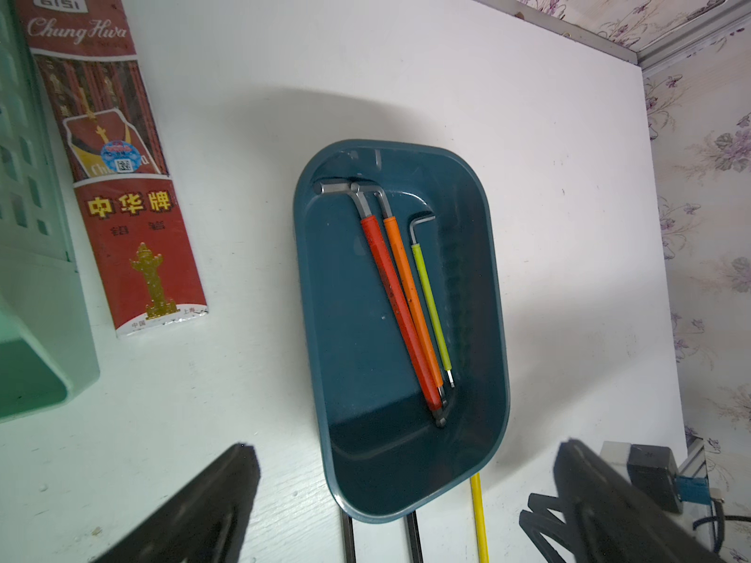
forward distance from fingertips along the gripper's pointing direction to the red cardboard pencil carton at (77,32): 16.2 centimetres.
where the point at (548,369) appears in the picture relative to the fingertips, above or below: Above.
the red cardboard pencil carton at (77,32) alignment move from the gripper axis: Left by 19.2 centimetres; up by 12.5 centimetres.
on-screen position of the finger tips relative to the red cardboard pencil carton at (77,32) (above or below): Below.
